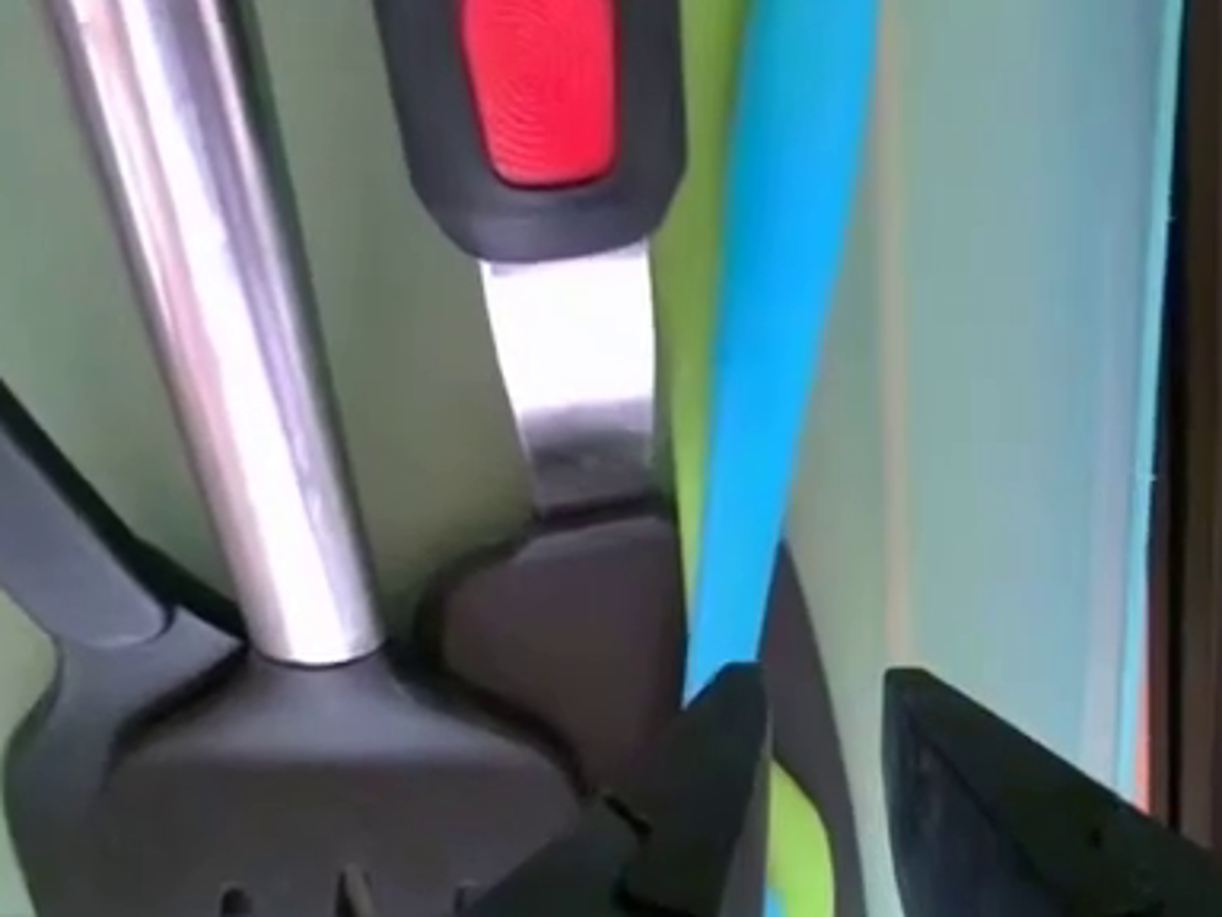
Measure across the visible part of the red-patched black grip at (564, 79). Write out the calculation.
Physical size ≈ 1.2 cm
Edge pixels: (472, 79), (615, 79)
Size in the image = 615 - 472 = 143 px
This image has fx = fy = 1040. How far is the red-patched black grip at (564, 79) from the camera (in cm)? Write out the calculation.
Distance = focal length × physical size / size in the image = 1040 × 1.2 / 143 = 8.7 cm
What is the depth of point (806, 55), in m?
0.133
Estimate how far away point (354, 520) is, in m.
0.131
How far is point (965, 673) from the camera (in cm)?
18.2
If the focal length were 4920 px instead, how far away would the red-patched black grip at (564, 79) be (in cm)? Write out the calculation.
Distance = focal length × physical size / size in the image = 4920 × 1.2 / 143 = 41.3 cm
